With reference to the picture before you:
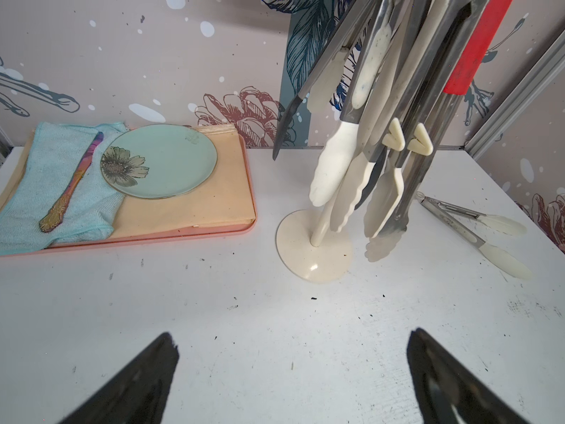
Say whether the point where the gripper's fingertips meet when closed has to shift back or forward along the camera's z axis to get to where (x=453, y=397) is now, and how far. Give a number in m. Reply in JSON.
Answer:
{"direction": "back", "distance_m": 0.028}

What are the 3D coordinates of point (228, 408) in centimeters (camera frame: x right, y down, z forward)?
(-6.1, 21.1, 27.9)

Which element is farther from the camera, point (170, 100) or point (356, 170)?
point (170, 100)

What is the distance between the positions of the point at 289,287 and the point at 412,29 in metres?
0.324

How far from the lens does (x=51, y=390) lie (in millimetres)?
264

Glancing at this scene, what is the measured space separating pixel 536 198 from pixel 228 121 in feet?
2.733

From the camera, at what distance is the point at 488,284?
442 millimetres

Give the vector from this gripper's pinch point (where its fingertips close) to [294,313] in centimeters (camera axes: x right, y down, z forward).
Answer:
(1.6, 9.1, 25.8)

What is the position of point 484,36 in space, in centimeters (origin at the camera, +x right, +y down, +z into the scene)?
(14.5, -11.7, 16.4)

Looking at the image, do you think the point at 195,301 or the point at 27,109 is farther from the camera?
the point at 27,109

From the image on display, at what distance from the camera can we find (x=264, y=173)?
1.698 ft

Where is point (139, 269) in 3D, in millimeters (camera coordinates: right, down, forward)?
(-208, 78, 353)

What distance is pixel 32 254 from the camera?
34.0cm

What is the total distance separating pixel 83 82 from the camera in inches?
17.06

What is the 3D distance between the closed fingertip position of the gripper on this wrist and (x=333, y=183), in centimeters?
16.4

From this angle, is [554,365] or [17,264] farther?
[554,365]

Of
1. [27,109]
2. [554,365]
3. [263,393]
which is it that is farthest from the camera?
[27,109]

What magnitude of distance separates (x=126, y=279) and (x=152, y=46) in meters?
0.372

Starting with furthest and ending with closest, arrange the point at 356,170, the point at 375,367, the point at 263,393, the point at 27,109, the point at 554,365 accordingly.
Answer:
1. the point at 27,109
2. the point at 554,365
3. the point at 375,367
4. the point at 263,393
5. the point at 356,170

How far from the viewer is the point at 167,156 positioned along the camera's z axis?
1.558 ft

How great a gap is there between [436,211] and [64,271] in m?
0.672

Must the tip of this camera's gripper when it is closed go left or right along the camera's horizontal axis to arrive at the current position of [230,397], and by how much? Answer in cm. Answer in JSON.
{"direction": "left", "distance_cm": 6.3}

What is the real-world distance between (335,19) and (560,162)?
646 millimetres

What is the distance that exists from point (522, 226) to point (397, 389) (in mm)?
460

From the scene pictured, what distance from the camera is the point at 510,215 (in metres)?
0.577

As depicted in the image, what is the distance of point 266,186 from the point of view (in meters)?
0.496

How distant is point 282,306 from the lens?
356 millimetres
